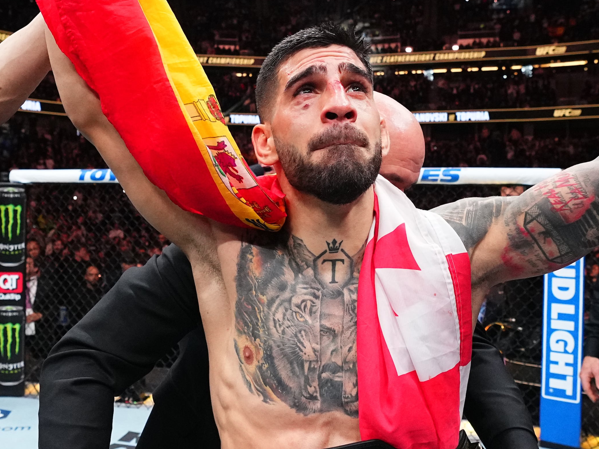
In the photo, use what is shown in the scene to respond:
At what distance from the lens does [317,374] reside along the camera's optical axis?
1.14 metres

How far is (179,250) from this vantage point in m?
1.26

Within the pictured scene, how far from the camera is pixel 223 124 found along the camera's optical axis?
1129mm

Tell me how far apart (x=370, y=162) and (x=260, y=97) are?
12.4 inches

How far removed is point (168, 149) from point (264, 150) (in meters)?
0.30

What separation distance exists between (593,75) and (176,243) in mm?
18547

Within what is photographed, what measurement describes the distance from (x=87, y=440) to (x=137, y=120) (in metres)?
0.55

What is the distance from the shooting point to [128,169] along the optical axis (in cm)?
112

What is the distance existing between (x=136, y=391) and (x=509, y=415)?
14.7 ft

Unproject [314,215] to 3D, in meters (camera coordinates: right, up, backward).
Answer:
(0.03, 0.02, -1.23)

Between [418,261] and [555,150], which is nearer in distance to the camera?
[418,261]

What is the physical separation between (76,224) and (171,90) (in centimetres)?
1006

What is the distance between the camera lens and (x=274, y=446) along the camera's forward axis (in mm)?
1135

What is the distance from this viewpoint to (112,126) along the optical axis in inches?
42.9

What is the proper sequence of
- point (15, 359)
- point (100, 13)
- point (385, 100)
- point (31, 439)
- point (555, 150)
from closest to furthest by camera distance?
point (100, 13)
point (385, 100)
point (31, 439)
point (15, 359)
point (555, 150)

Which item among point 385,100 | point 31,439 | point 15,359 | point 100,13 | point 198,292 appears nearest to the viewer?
point 100,13

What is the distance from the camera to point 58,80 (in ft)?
3.73

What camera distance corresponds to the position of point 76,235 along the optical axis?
994 centimetres

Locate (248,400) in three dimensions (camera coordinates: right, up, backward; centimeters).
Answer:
(-9, -30, -117)

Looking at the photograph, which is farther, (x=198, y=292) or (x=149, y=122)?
(x=198, y=292)

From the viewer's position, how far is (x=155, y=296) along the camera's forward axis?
123cm

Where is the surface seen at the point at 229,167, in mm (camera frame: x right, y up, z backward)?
(-113, 93, -1099)

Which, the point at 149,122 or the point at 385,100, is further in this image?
the point at 385,100
